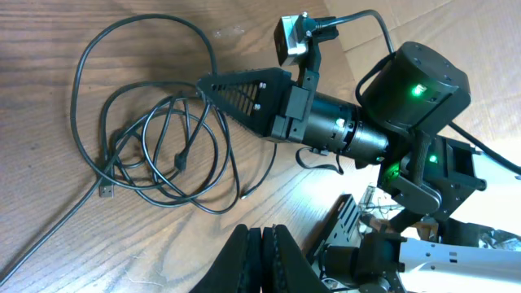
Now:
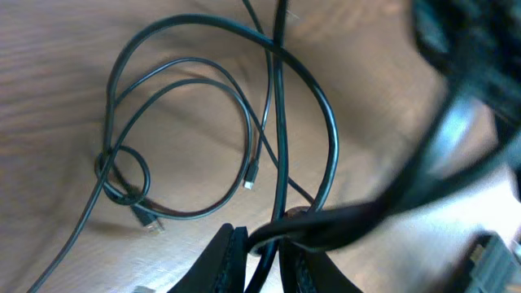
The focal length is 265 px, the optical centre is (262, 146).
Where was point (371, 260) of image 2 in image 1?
[285, 206]
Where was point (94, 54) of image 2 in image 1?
[100, 30]
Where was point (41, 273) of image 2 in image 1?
[70, 197]
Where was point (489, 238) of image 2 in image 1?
[348, 197]
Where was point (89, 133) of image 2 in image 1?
[100, 93]
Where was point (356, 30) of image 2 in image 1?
hidden
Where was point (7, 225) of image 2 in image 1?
[41, 157]
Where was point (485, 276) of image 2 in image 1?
[345, 218]
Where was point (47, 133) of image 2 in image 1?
[67, 89]
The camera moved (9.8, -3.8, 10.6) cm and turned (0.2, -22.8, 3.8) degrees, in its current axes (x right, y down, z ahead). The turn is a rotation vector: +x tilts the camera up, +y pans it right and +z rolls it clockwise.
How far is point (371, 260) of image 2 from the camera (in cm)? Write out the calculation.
Match in image 1: (285, 206)
Lens distortion: small
With the camera's turn undone = (285, 206) rotated by (-0.2, 22.8, -3.8) degrees = (406, 209)
Parallax in y = 209 - 260 = -51 px
Pixels from centre = 209 - 146 = 63 px
Depth = (focal length · move down - pixels from centre · move ahead) / parallax = (265 · (-3.8) - 63 · 10.6) / (-51) = (-1007 - 667.8) / (-51) = -1674.8 / (-51) = 32.8 cm
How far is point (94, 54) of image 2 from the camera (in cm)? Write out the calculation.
Match in image 1: (100, 30)
Lens distortion: small
With the camera's turn undone = (100, 30) rotated by (-0.2, 22.8, -3.8) degrees = (216, 54)
Parallax in x = 216 - 94 = 122 px
Pixels from centre = 216 - 262 = -46 px
Depth = (focal length · move right - pixels from centre · move ahead) / parallax = (265 · 9.8 - (-46) · 10.6) / 122 = (2597 - (-487.6)) / 122 = 3084.6 / 122 = 25.3 cm
